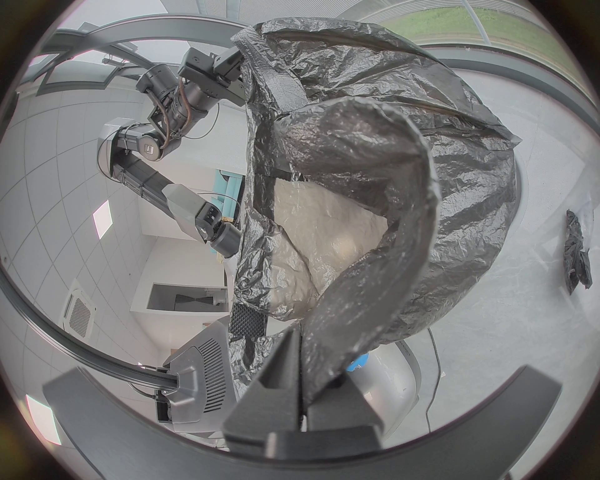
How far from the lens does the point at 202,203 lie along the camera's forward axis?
37.3cm

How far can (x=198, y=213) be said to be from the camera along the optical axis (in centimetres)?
35.8

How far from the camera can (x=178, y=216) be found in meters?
0.350

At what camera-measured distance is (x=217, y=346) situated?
19.7 centimetres

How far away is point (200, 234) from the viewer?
1.230 ft

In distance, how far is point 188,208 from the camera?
346 millimetres

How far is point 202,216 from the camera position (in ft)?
1.195
